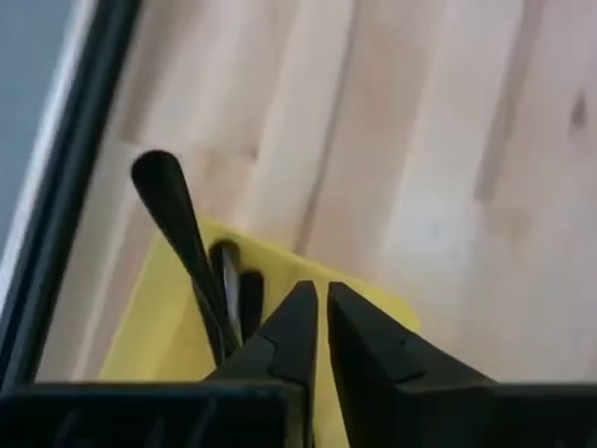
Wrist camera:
Depth reading at the point at (414, 149)?

24.5 centimeters

Report the depth value at the point at (258, 312).

23.5 centimeters

What's the range from the camera to the point at (575, 238)?

24.1 centimeters

Say the depth of the point at (333, 413).

23.7 centimeters

